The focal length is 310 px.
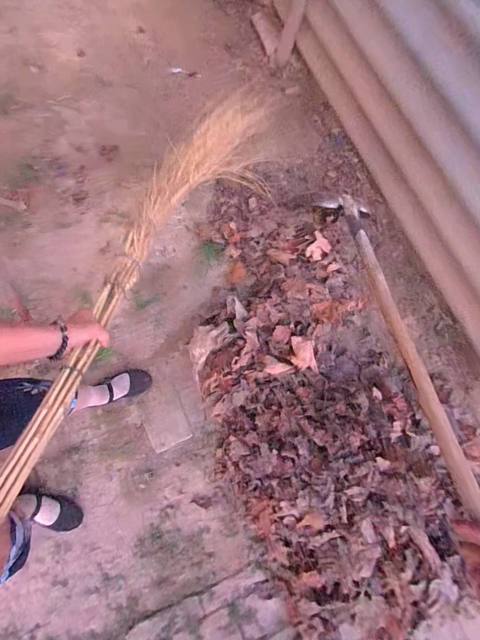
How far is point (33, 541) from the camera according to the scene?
1.001m

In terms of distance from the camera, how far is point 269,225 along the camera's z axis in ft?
3.933

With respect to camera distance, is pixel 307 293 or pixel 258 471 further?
pixel 307 293

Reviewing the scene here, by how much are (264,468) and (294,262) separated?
715 millimetres

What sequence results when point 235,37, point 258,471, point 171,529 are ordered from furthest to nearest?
point 235,37 → point 171,529 → point 258,471

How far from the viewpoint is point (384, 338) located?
1.265 meters

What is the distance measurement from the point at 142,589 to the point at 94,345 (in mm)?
964

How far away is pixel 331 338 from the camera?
122.0 cm

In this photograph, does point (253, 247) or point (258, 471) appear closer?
point (258, 471)

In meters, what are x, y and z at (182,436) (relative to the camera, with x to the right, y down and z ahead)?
(-0.209, 0.405, 1.134)

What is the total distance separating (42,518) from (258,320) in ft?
3.148

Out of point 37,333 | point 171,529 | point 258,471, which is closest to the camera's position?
point 37,333

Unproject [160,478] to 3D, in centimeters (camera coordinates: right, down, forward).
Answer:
(-28.0, 53.8, 111.2)

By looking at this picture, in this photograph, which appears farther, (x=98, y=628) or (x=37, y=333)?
(x=98, y=628)

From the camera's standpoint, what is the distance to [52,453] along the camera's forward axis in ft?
3.540

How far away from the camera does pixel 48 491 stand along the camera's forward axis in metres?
1.055

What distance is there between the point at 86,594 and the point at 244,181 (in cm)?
153.2

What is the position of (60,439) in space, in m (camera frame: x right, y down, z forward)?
(-0.636, 0.416, 1.088)

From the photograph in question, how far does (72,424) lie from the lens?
1.098 m

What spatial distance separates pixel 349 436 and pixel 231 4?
214.7cm

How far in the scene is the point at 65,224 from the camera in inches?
46.51

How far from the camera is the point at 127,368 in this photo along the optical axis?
115.8 centimetres

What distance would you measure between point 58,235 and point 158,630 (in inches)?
54.42
